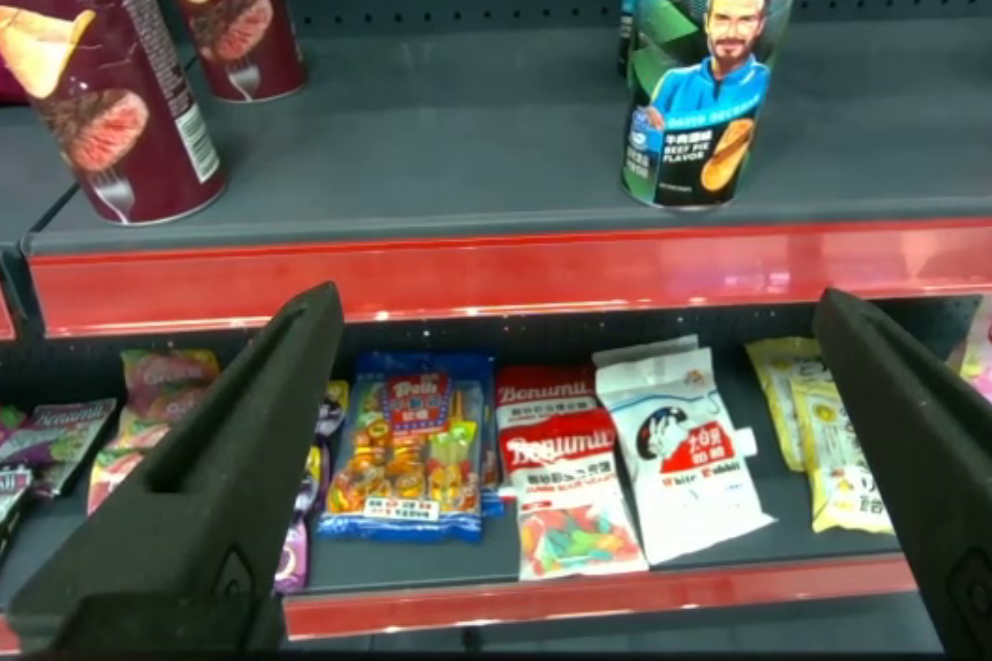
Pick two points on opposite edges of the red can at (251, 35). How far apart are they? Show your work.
Real span ≈ 6.0 cm
Edges: (199, 50), (291, 24)
Apparent span = √((291 - 199)² + (50 - 24)²) = 96 px
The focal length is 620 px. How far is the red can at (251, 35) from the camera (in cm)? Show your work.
Distance = focal length × real span / apparent span = 620 × 6.0 / 96 = 38.8 cm
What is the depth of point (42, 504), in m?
0.681
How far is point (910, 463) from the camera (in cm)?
9.5
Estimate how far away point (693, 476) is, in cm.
63.1
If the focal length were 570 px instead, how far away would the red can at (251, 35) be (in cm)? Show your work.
Distance = focal length × real span / apparent span = 570 × 6.0 / 96 = 35.6 cm
